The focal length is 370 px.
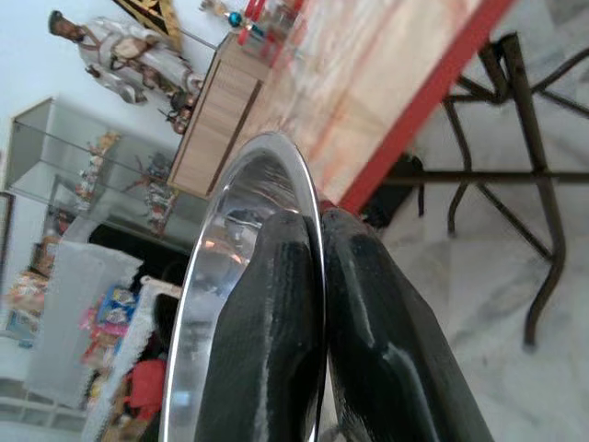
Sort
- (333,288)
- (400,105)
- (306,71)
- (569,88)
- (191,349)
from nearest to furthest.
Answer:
1. (333,288)
2. (191,349)
3. (400,105)
4. (306,71)
5. (569,88)

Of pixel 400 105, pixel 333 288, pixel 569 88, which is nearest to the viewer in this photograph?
pixel 333 288

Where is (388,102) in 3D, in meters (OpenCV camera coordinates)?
(0.067, -0.080, 0.259)

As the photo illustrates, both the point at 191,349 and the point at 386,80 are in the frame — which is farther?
the point at 386,80

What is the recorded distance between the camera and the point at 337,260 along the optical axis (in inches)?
2.84

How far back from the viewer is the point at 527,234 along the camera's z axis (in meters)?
0.833

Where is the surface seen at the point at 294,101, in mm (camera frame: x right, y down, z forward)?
(3, -177, 572)

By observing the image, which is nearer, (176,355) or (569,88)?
(176,355)

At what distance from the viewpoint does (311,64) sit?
567mm

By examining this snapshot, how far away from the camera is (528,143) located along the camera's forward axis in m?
0.608

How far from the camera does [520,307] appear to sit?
909 millimetres

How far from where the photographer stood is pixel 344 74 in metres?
0.383

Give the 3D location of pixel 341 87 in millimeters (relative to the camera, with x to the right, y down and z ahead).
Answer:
(50, -132, 376)

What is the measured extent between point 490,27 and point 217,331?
22.3cm

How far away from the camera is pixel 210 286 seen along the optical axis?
0.210 metres

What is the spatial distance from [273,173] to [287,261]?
9.1 cm

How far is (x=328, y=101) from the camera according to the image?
401 mm

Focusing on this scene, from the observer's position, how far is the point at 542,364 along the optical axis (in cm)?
82.1

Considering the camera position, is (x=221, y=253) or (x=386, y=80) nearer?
(x=221, y=253)

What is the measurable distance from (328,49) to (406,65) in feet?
0.907

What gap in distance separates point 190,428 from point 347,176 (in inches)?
7.42

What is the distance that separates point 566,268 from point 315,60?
763mm

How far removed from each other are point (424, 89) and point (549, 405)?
878mm
